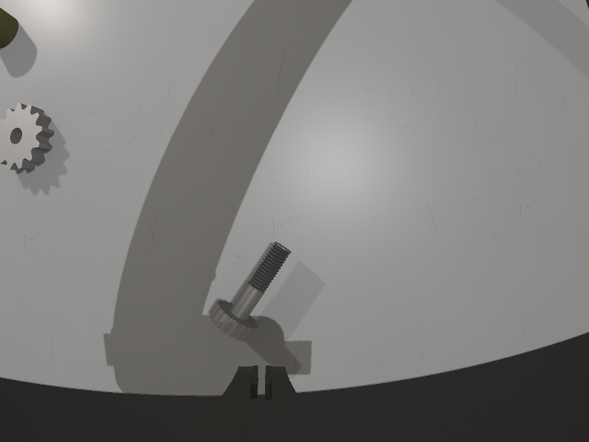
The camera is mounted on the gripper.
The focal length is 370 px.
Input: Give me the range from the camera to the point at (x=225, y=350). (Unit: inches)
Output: 8.9 in
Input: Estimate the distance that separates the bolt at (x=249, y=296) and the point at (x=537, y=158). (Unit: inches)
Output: 9.2 in
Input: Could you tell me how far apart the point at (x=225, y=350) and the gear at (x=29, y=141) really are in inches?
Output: 7.6 in
